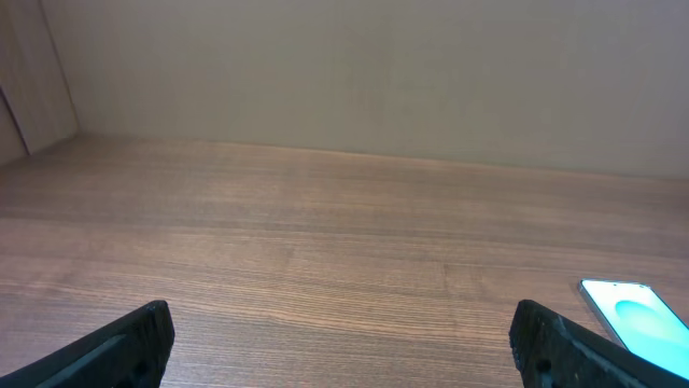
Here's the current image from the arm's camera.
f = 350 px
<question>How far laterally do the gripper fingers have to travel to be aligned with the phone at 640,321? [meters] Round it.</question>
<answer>Something like 0.27 m to the right.</answer>
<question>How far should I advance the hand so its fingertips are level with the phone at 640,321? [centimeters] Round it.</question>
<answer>Something like 16 cm.</answer>
